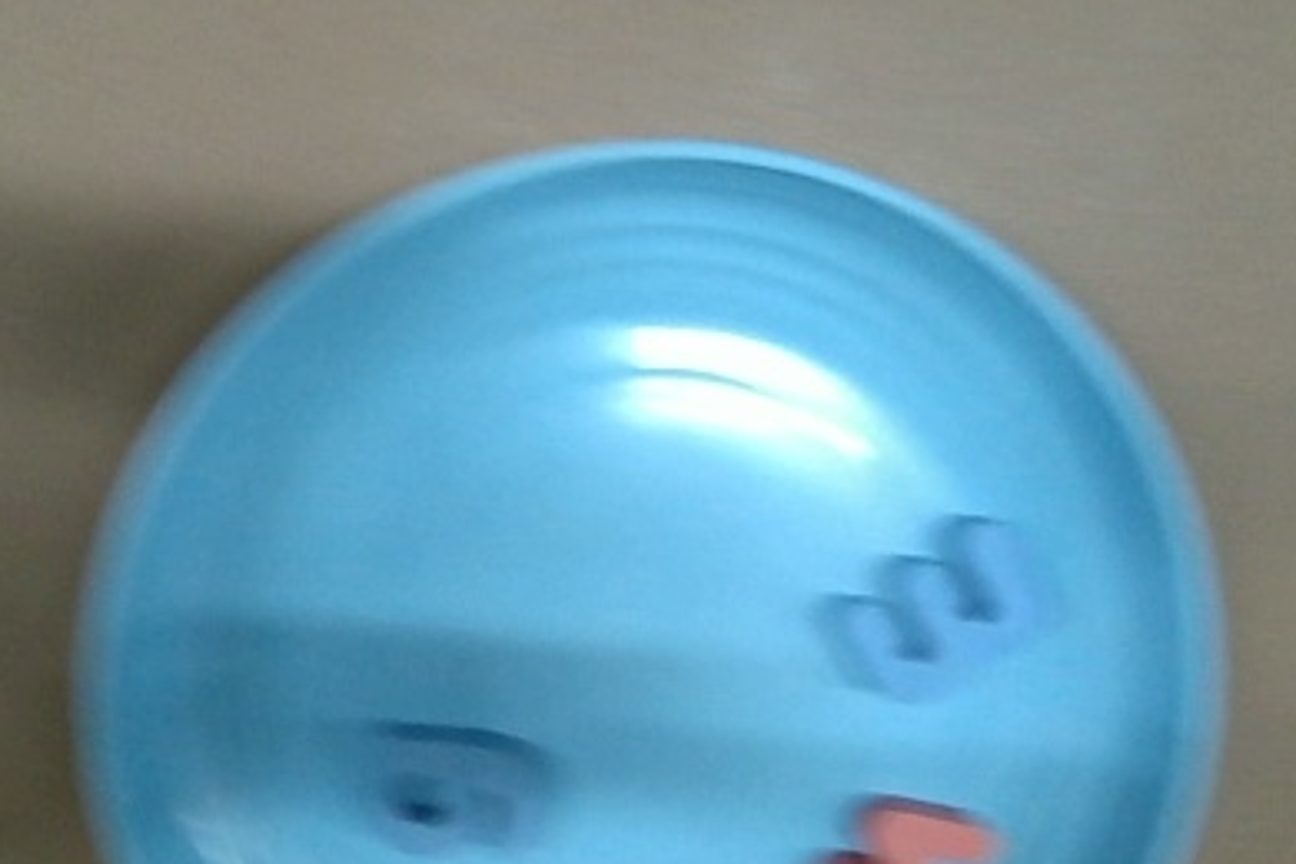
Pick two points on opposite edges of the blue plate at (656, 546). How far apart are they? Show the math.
True size ≈ 20.0 cm
Edge pixels: (84, 679), (1217, 679)
Size in the image = 1217 − 84 = 1133 px
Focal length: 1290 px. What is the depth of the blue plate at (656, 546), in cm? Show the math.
Depth = focal length × true size ÷ size in the image = 1290 × 20.0 ÷ 1133 = 22.8 cm
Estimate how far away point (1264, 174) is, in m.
0.243
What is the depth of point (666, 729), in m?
0.245
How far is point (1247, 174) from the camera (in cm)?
24.3
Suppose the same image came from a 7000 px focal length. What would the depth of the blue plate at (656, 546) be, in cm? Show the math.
Depth = focal length × true size ÷ size in the image = 7000 × 20.0 ÷ 1133 = 123.6 cm
